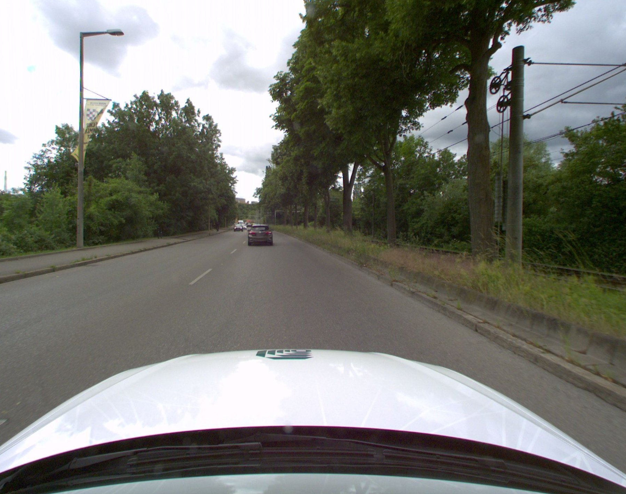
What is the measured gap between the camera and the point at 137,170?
89.3 feet

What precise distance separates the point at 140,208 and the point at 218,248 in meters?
7.49

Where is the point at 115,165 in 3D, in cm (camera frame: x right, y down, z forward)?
(-1892, -762, 2988)

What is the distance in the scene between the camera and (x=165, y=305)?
20.1 feet

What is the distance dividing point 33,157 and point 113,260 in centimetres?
3592

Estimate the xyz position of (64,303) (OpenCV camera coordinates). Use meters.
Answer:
(-4.84, 1.09, 6.17)

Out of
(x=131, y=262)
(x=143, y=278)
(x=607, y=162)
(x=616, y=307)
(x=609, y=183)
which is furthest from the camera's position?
(x=609, y=183)

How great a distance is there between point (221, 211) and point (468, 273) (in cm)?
7404

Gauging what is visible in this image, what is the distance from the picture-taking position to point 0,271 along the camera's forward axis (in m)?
8.87

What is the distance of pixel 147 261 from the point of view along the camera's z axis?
1311cm

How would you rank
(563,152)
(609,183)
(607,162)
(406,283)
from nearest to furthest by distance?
(406,283) → (607,162) → (609,183) → (563,152)

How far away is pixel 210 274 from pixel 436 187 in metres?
35.9

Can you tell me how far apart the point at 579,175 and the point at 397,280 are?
21.3m

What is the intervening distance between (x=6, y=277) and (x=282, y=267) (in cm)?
778

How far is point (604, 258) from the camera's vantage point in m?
20.3

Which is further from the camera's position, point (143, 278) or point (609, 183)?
point (609, 183)

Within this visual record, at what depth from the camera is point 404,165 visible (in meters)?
46.4

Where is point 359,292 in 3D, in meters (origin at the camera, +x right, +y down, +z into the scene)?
(0.96, 0.96, 7.48)

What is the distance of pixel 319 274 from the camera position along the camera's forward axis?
1024cm

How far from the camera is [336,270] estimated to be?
1106 cm

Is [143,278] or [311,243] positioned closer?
[143,278]

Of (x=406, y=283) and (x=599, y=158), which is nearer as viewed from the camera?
(x=406, y=283)

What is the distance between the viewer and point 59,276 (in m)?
9.02
